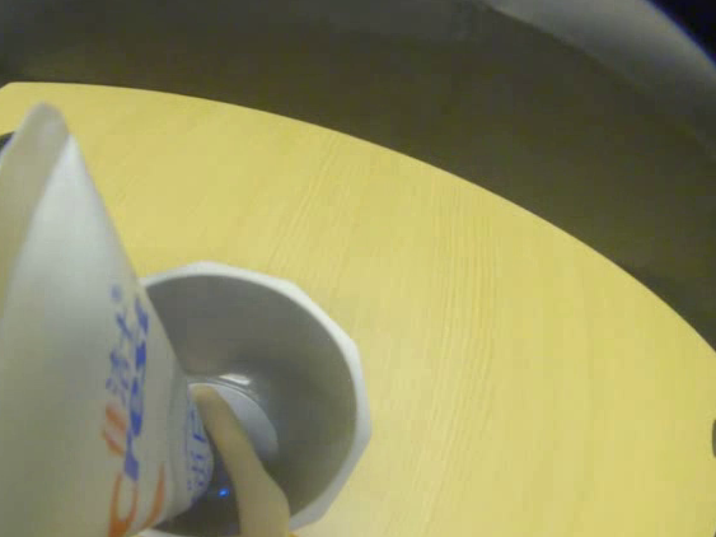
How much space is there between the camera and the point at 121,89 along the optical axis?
0.369 meters

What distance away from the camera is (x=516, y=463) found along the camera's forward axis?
0.718ft

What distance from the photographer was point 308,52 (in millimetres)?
333

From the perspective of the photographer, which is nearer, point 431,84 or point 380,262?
point 380,262

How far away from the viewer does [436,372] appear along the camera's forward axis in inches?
9.46

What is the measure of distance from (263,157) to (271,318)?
0.237 meters

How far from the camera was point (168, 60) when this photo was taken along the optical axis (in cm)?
34.8

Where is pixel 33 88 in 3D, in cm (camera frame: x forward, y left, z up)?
(34.4, 35.4, 28.4)

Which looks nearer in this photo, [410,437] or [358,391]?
[358,391]

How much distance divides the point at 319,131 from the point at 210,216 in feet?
0.572

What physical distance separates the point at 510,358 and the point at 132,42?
476 mm

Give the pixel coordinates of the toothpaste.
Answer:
[15,404]

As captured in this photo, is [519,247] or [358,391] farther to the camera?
[519,247]

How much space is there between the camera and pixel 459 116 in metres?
0.352

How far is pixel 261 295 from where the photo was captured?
0.125 metres

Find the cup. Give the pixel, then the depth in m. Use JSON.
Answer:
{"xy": [271, 404], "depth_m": 0.163}

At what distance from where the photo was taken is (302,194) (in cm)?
30.7

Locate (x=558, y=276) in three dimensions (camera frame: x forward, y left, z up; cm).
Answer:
(34.8, -19.0, 0.1)

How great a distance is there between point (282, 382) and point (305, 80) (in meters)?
0.326
